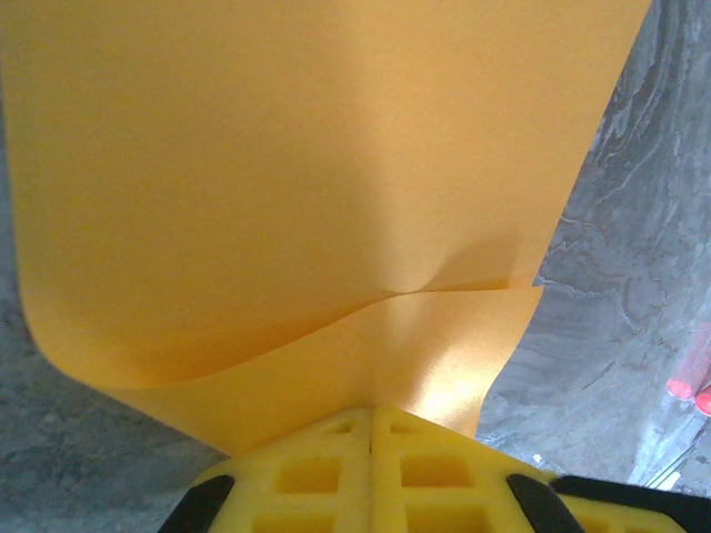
The lateral and vertical move bringing the gripper in line with the orange sheet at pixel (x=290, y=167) is 0in left and 2in up.
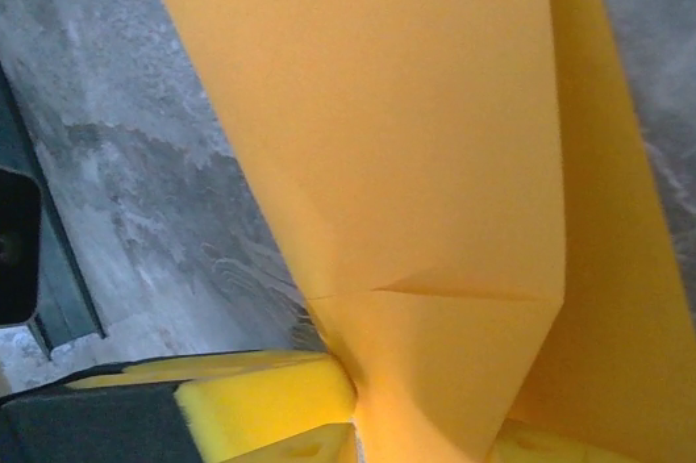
The lateral and vertical move bringing the gripper in line with the paper at pixel (x=399, y=130) is 0in left and 2in up.
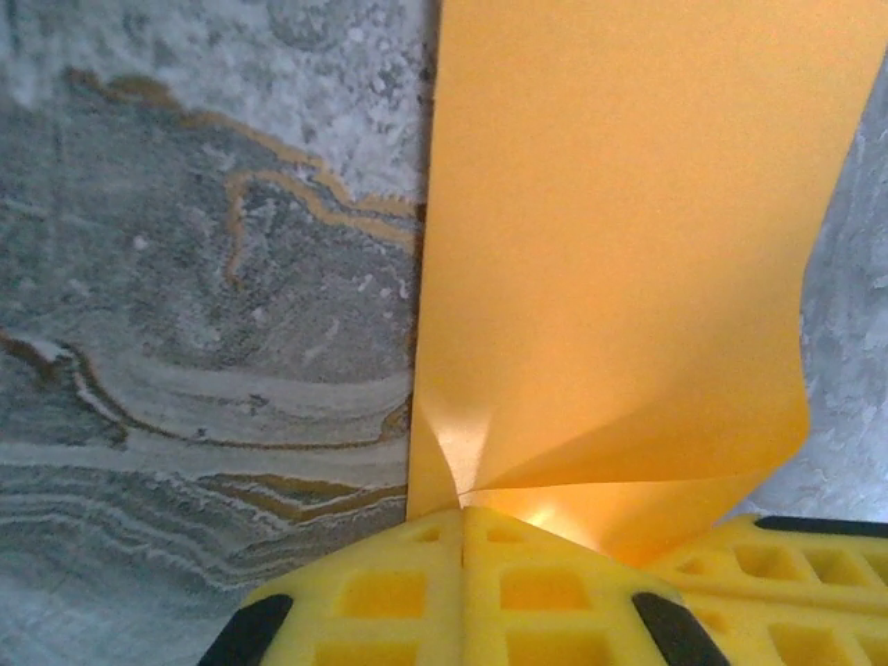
The lateral and vertical move bringing the gripper in line with the orange sheet at pixel (x=623, y=250) is 1in right and 2in up.
